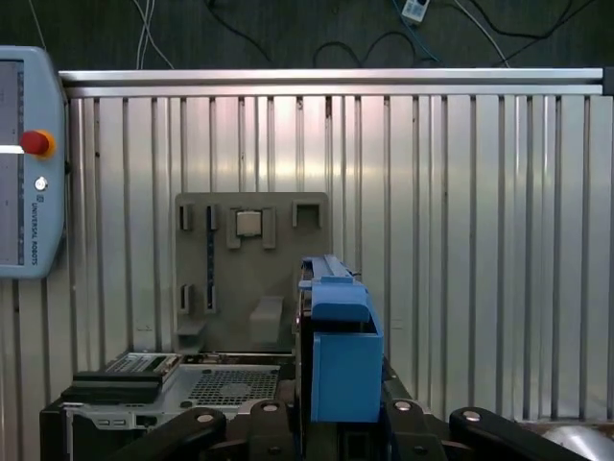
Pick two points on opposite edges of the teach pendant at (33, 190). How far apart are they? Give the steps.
Actual size ≈ 29.2 cm
Edges: (33, 47), (33, 278)
Size in the image = 278 - 47 = 231 px
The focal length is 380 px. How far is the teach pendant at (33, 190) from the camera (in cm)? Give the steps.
Distance = focal length × actual size / size in the image = 380 × 29.2 / 231 = 48.0 cm
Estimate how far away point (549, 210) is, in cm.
52.9
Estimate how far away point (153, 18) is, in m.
1.344
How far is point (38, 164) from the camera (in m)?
0.481
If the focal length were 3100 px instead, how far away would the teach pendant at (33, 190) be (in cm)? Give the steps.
Distance = focal length × actual size / size in the image = 3100 × 29.2 / 231 = 391.9 cm
